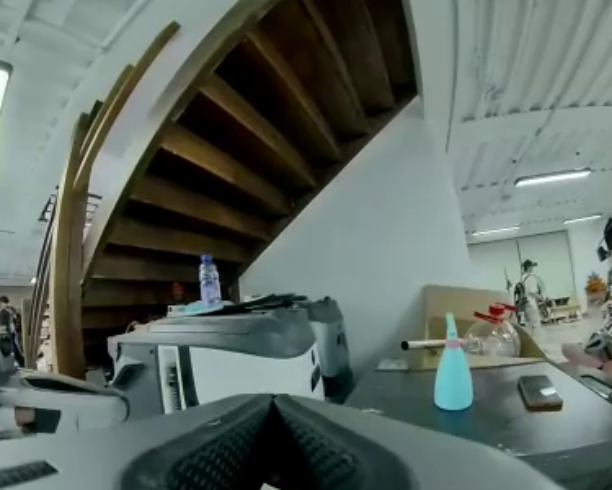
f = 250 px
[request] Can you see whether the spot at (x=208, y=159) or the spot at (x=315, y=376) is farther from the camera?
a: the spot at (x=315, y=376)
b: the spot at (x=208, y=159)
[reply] b: the spot at (x=208, y=159)
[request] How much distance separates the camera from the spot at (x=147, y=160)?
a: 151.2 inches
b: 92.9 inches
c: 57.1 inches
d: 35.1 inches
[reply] d: 35.1 inches
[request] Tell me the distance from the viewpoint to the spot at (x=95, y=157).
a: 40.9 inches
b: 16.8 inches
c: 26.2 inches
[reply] a: 40.9 inches
